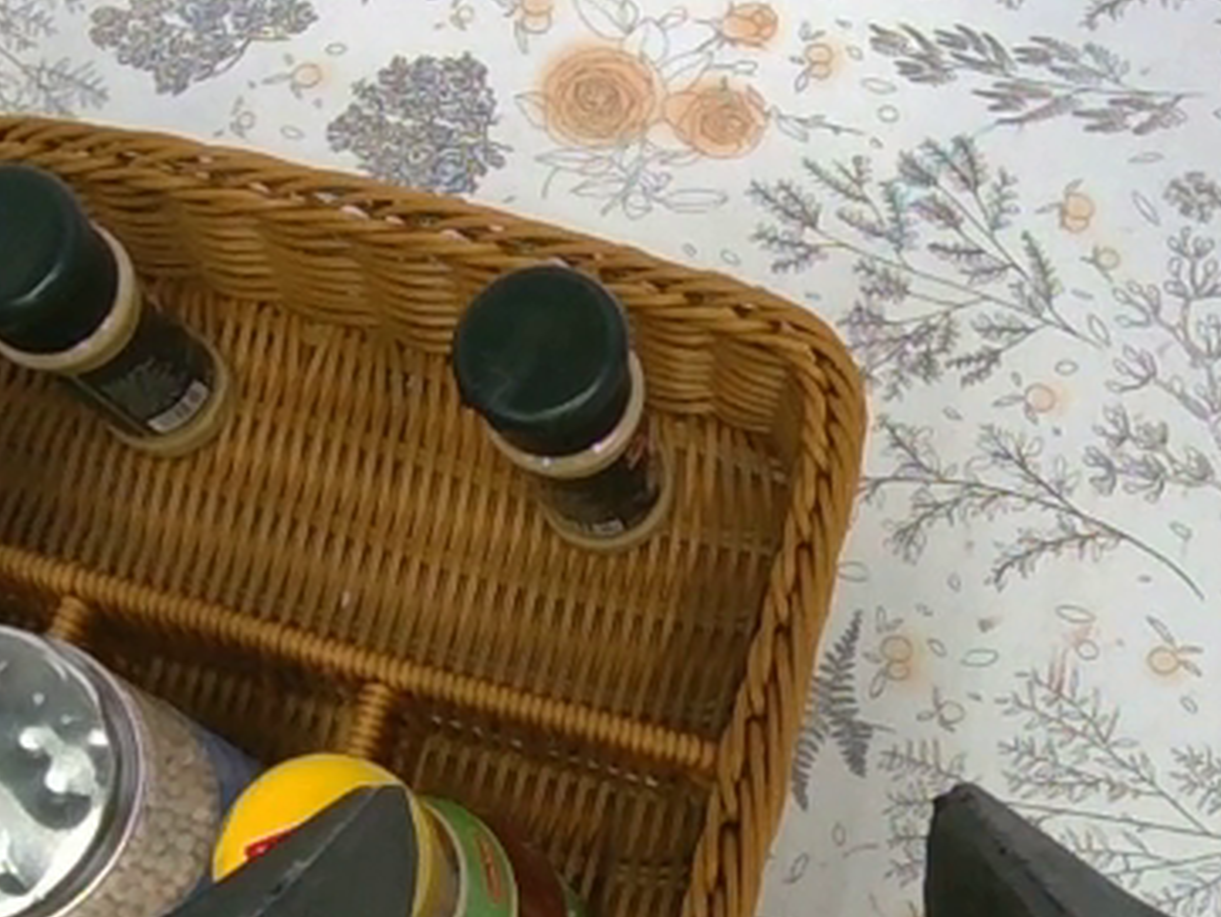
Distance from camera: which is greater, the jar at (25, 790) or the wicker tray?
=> The wicker tray.
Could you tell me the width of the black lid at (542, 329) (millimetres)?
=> Approximately 39 mm.
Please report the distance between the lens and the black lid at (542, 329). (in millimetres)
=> Approximately 332 mm.
